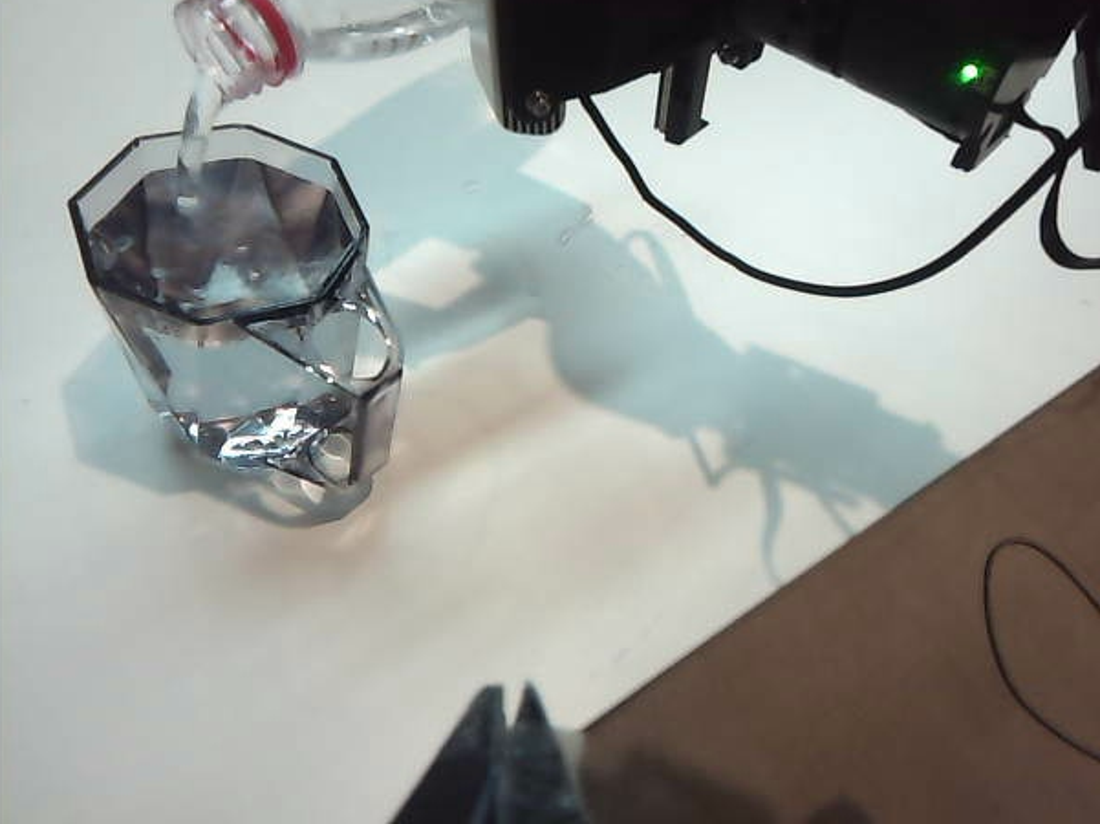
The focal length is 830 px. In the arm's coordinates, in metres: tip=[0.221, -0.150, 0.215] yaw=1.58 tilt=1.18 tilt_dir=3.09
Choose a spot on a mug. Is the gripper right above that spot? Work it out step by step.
Mug: at (229, 321)
Where the gripper would land: below the picture
Offset right in the picture ≈ -0.078 m
Offset up in the picture ≈ 0.122 m
Picture right, in the arm's axes = (cos(yaw), sin(yaw)) = (cos(1.58), sin(1.58)) = (-0.009, 1.000)
Picture up, in the arm's axes = (-sin(yaw), cos(yaw)) = (-1.000, -0.009)
Move = offset right · picture right + offset up · picture up = -0.078 · (-0.009, 1.000) + 0.122 · (-1.000, -0.009) = (-0.121, -0.079) m
Target = tip + move = (0.221, -0.150) + (-0.121, -0.079) = (0.100, -0.229) m
Distance to move = √((-0.121)² + (-0.079)²) = 0.145 m
Lined up (within 0.02 m)? 0.145 ≥ 0.02, so no
